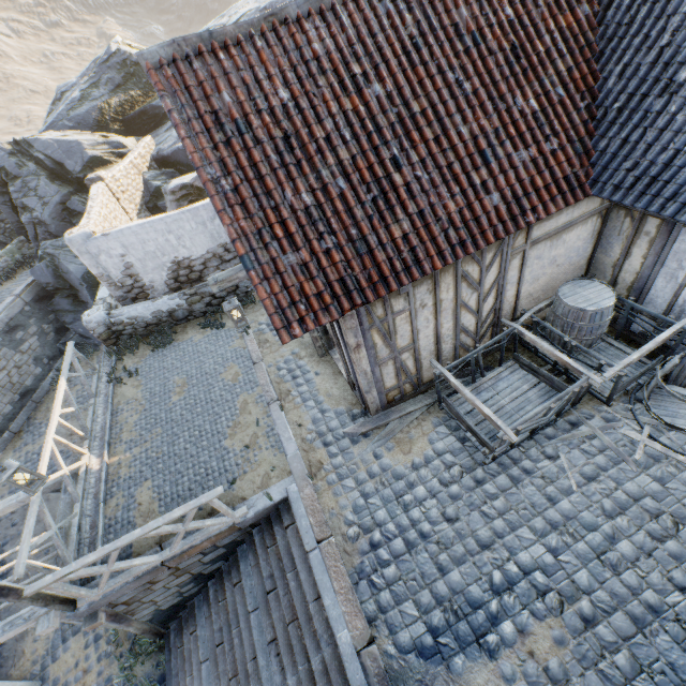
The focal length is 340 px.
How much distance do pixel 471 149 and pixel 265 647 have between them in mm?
8606

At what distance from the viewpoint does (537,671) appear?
411 cm

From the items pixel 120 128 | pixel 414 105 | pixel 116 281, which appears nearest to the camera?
pixel 414 105

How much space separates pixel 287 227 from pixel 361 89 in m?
2.36

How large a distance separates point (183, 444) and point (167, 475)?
0.69 metres

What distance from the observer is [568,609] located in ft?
14.5

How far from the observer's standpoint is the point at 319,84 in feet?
16.1

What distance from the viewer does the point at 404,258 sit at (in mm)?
4918

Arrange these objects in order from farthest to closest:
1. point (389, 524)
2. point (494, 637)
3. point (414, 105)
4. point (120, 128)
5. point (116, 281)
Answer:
point (120, 128)
point (116, 281)
point (389, 524)
point (414, 105)
point (494, 637)

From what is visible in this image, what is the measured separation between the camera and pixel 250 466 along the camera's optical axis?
6832 millimetres

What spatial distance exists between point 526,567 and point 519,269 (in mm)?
4653

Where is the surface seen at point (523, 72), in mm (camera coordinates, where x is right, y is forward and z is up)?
(2849, 5410, 4269)

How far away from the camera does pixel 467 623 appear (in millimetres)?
4543

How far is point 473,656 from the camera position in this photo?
4.32m

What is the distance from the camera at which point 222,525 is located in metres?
5.96

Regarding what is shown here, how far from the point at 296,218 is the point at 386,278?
1.51 metres

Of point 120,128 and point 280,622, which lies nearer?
point 280,622

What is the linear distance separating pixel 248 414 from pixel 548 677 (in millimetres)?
6324

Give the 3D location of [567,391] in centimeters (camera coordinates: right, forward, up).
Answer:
(349, 534, -76)

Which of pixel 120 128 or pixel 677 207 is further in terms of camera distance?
pixel 120 128

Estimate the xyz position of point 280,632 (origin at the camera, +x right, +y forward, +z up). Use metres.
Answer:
(-1.01, 5.50, -4.65)

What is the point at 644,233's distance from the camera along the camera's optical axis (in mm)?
5824

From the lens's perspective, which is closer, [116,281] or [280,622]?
[280,622]
